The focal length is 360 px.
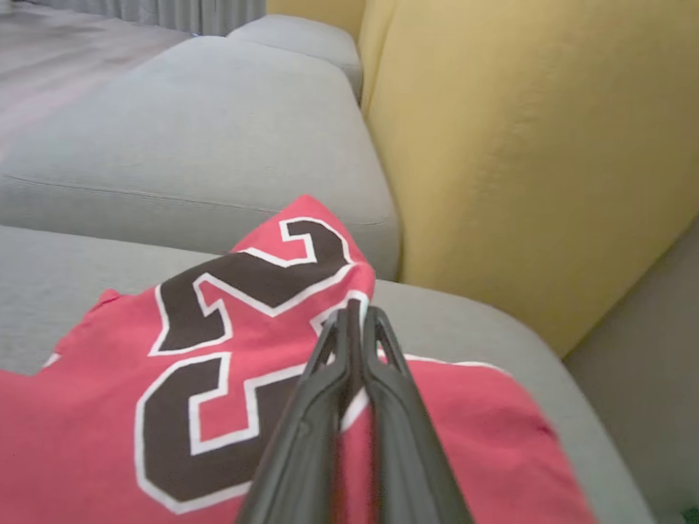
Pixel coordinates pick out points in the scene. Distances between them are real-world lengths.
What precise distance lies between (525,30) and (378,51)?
1.122 meters

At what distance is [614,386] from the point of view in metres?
0.494

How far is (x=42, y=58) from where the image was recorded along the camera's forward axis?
5.928ft

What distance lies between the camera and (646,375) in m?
0.451

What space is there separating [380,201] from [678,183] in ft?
1.160

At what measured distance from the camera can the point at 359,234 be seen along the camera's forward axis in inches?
19.58

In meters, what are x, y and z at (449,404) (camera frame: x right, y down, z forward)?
(0.055, 0.078, 0.190)

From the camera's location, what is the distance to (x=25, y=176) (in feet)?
1.376

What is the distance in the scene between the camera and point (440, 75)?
0.556 m

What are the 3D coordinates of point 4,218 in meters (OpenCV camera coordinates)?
(-0.409, -0.052, 0.418)

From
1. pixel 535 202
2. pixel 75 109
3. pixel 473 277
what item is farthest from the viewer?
pixel 75 109

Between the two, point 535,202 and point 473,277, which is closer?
point 535,202

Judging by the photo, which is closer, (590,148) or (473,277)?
(590,148)

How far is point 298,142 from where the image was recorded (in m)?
0.600

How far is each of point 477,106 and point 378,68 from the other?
3.509 feet

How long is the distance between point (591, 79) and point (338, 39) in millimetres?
1867

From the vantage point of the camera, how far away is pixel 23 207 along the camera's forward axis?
0.417 m

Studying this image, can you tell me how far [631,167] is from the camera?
367 mm

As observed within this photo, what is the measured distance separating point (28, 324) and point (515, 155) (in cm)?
43.1

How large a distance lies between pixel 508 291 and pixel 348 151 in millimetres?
361

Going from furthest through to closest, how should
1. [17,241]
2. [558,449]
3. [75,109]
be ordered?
[75,109], [17,241], [558,449]

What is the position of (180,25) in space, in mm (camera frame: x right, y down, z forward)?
(-1373, -1930, 3023)

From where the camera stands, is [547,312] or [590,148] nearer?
[590,148]
